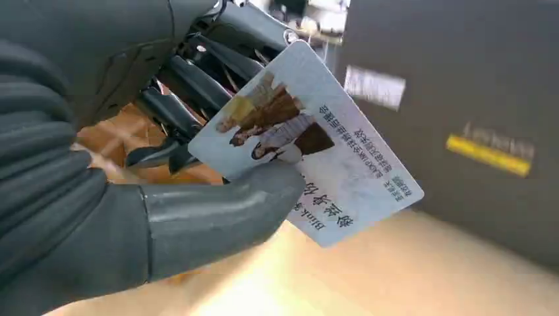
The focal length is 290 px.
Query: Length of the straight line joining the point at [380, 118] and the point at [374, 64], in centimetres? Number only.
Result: 6.5
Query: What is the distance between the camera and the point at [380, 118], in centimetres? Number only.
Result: 35.0
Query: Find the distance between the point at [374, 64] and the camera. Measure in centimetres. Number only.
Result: 32.2
